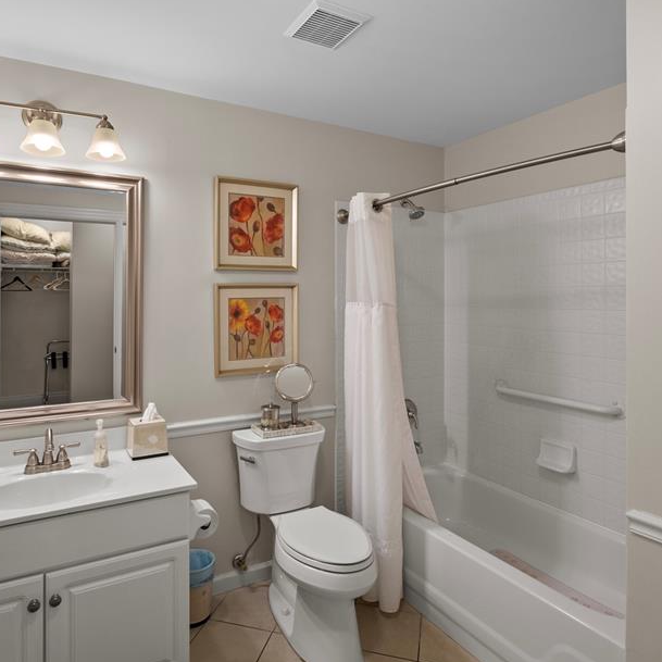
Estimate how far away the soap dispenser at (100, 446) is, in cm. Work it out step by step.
Edges: (101, 418), (101, 467)
True span ≈ 20.4 cm
Span in the image = 467 - 418 = 49 px
Focal length ≈ 460 px
Distance from the camera = focal length × true span / span in the image = 460 × 20.4 / 49 = 191.5 cm
